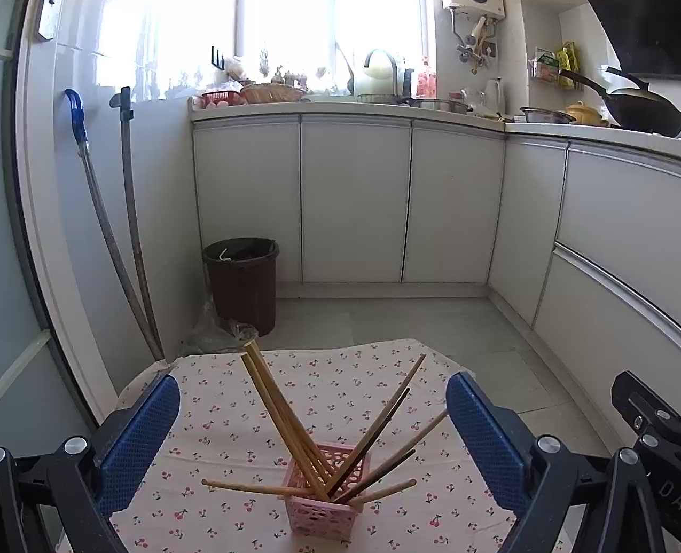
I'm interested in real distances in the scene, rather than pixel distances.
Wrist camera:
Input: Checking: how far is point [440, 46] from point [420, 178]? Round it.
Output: 96 cm or so.
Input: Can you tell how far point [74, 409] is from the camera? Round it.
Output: Close to 34 cm.
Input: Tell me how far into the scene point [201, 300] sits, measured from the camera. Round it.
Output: It's roughly 119 cm from the lens.
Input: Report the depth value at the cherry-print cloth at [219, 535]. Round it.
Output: Approximately 27 cm.
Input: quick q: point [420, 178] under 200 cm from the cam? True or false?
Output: True
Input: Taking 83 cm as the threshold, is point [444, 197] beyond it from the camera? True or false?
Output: True
